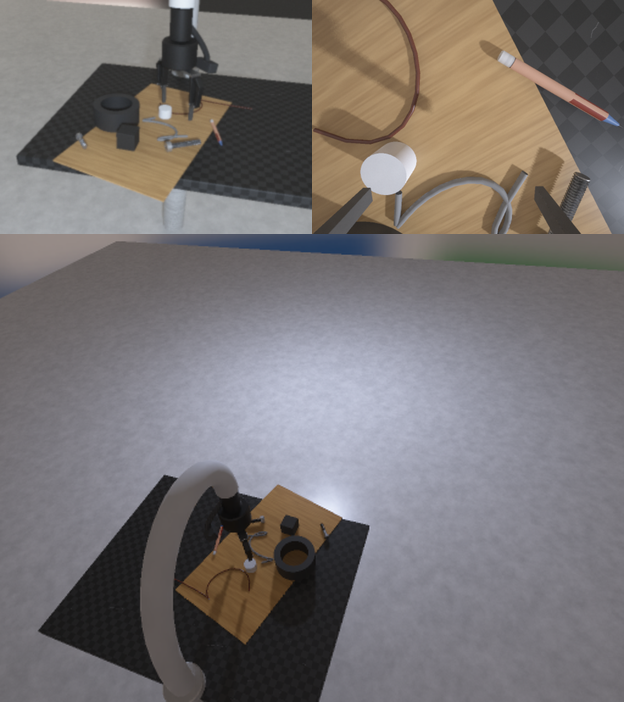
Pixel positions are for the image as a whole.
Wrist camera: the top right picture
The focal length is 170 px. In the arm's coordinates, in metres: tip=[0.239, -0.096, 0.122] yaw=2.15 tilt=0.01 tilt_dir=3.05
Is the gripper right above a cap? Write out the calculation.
Cap: pixel (388, 168)
Where the gripper would land: (456, 163)
Gap right in the picture: about -0.047 m
Gap up in the picture: about 0.009 m, ignoring height (the point only appears below the landing spot because of the viewpoint)
Picture right, in the arm's axes = (cos(yaw), sin(yaw)) = (cos(2.15), sin(2.15)) = (-0.547, 0.837)
Picture up, in the arm's axes = (-sin(yaw), cos(yaw)) = (-0.837, -0.547)
Move = gap right * picture right + gap up * picture up = -0.047 * (-0.547, 0.837) + 0.009 * (-0.837, -0.547) = (0.018, -0.044) m
New position = tip + move = (0.239, -0.096) + (0.018, -0.044) = (0.257, -0.140) m
Length of the move = sqrt(0.018^2 + (-0.044)^2) = 0.048 m
Lined up (within 0.02 m)? 0.048 >= 0.02, so no
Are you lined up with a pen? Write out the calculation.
Pen: pixel (555, 88)
Where the gripper would land: (456, 163)
Gap right in the picture: about 0.074 m
Gap up in the picture: about 0.063 m
Picture right, in the arm's axes = (cos(yaw), sin(yaw)) = (cos(2.15), sin(2.15)) = (-0.547, 0.837)
Picture up, in the arm's axes = (-sin(yaw), cos(yaw)) = (-0.837, -0.547)
Move = gap right * picture right + gap up * picture up = 0.074 * (-0.547, 0.837) + 0.063 * (-0.837, -0.547) = (-0.093, 0.027) m
New position = tip + move = (0.239, -0.096) + (-0.093, 0.027) = (0.146, -0.069) m
Length of the move = sqrt((-0.093)^2 + 0.027^2) = 0.097 m
Lined up (within 0.02 m)? 0.097 >= 0.02, so no
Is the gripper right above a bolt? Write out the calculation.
Bolt: pixel (573, 195)
Where the gripper would land: (456, 163)
Gap right in the picture: about 0.093 m
Gap up in the picture: about -0.020 m
Picture right, in the arm's axes = (cos(yaw), sin(yaw)) = (cos(2.15), sin(2.15)) = (-0.547, 0.837)
Picture up, in the arm's axes = (-sin(yaw), cos(yaw)) = (-0.837, -0.547)
Move = gap right * picture right + gap up * picture up = 0.093 * (-0.547, 0.837) + (-0.020) * (-0.837, -0.547) = (-0.034, 0.089) m
New position = tip + move = (0.239, -0.096) + (-0.034, 0.089) = (0.205, -0.007) m
Length of the move = sqrt((-0.034)^2 + 0.089^2) = 0.095 m
Lined up (within 0.02 m)? 0.095 >= 0.02, so no
